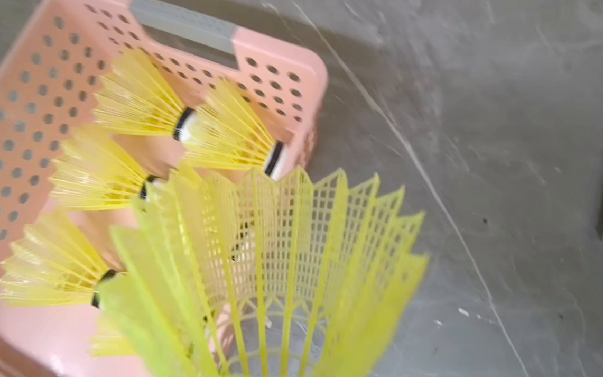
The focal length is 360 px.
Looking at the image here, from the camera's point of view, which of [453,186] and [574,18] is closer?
[453,186]

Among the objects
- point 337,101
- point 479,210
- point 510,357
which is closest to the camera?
point 510,357

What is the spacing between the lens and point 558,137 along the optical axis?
278mm

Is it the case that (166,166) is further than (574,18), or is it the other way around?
(574,18)

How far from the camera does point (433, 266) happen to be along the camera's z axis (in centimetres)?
25.5

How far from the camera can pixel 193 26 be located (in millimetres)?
221

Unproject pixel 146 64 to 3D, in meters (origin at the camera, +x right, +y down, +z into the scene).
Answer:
(-0.121, -0.090, 0.264)

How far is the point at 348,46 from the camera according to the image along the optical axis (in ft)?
1.01

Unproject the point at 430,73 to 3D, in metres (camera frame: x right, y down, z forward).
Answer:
(0.099, -0.084, 0.295)

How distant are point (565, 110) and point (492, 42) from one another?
0.234 ft

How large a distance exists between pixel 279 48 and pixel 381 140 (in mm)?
109

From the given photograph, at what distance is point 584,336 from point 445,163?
0.422 ft

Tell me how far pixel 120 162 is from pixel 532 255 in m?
0.29

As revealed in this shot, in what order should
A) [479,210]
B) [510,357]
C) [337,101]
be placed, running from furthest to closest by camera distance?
[337,101] > [479,210] > [510,357]

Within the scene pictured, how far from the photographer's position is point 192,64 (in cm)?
24.8

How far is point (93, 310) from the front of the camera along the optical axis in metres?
0.26

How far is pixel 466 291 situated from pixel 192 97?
240 mm

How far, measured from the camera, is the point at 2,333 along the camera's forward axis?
0.838 feet

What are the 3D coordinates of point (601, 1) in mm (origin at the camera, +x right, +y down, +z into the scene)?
(232, -137, 308)

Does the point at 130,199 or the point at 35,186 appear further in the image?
the point at 35,186

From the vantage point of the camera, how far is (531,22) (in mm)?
305

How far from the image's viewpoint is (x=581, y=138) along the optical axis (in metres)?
0.28

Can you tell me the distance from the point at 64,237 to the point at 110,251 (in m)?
0.03
